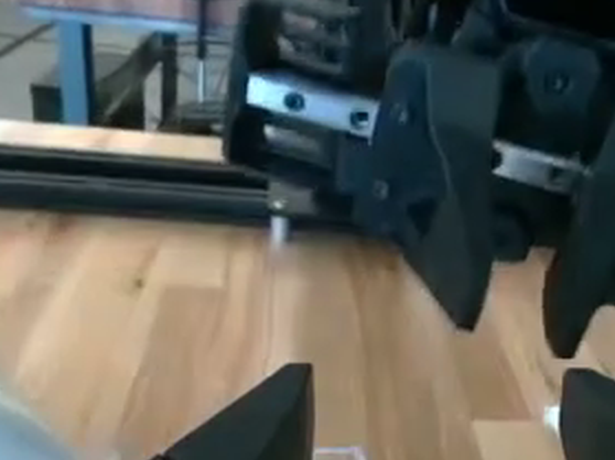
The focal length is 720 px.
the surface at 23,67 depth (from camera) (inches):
141.3
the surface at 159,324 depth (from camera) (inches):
15.7
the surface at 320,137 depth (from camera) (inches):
8.6
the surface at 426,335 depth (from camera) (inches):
16.1
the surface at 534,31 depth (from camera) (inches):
7.8
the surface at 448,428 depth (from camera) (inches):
13.1
